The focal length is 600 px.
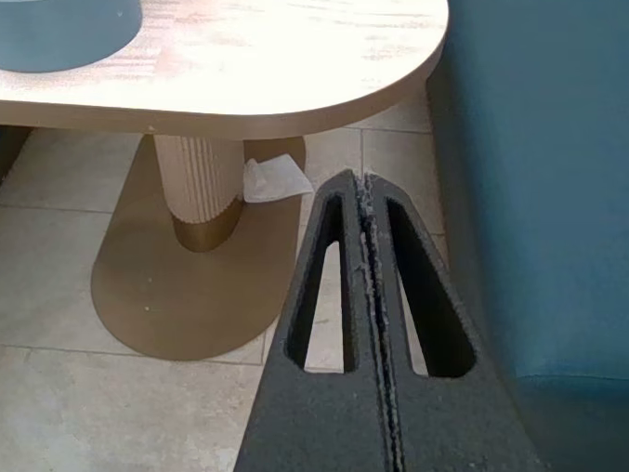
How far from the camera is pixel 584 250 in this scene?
0.661 m

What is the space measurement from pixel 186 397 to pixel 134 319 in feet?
0.631

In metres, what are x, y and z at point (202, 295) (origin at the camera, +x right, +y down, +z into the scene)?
(-0.217, 0.111, 1.131)

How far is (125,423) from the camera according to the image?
967 millimetres

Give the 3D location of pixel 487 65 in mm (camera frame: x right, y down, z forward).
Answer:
(259, -258, 893)

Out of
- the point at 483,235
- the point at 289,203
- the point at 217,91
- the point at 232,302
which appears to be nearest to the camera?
the point at 217,91

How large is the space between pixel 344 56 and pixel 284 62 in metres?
0.039

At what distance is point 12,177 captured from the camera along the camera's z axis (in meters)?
1.299

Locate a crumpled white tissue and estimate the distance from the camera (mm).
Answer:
[274, 179], 1278 mm

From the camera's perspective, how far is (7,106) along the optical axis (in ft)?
1.143

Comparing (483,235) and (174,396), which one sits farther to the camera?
(174,396)

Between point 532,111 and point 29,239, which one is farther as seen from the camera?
point 29,239

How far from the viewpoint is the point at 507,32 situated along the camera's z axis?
0.952 m

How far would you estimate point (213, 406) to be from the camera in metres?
0.993

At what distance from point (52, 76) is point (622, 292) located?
57.6 cm

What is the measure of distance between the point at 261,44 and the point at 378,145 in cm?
106.3

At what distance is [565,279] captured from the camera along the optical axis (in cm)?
63.4

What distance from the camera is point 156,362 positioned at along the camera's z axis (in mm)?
1037
